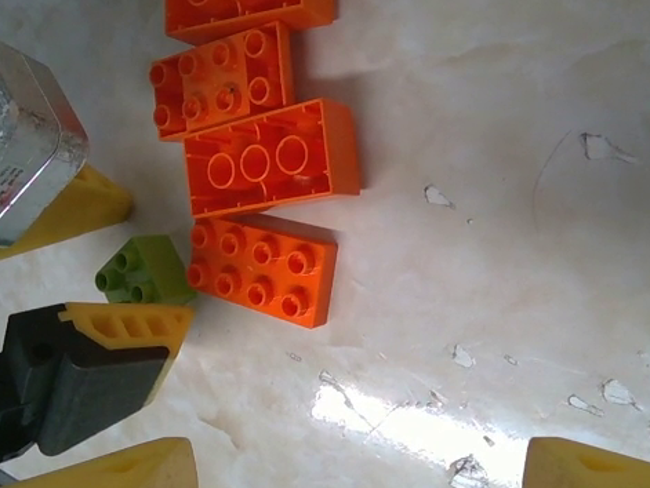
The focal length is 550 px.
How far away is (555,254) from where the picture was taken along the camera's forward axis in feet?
0.531

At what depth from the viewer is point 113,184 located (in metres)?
0.255

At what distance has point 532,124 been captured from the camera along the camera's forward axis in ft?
0.538

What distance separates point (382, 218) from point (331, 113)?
4.0 cm

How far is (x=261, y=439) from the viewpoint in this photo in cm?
22.7

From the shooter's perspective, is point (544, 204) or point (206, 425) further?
point (206, 425)

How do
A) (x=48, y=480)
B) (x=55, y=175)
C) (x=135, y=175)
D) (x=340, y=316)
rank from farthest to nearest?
(x=135, y=175) > (x=340, y=316) > (x=55, y=175) > (x=48, y=480)

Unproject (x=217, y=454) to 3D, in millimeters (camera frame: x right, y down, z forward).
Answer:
(-48, 93, 241)

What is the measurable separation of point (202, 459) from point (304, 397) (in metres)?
0.068

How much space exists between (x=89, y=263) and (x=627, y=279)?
24.3cm

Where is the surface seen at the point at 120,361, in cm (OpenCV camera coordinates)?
(-6.6, 3.8, 17.9)

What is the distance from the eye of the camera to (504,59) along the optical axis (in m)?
0.167

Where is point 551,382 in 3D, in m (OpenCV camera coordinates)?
(0.071, 0.043, 0.164)

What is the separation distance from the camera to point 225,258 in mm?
217

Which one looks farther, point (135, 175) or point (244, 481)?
point (135, 175)

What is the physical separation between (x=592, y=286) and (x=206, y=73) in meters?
0.154

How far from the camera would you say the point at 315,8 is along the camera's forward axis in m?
0.185

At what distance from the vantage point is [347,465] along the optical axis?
20.5 cm

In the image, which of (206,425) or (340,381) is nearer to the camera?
(340,381)

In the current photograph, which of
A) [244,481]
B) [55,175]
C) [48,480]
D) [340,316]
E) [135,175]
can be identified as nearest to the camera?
[48,480]

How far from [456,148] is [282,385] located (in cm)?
11.5

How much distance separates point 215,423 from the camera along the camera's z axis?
9.46 inches

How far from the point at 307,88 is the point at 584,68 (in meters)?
0.097
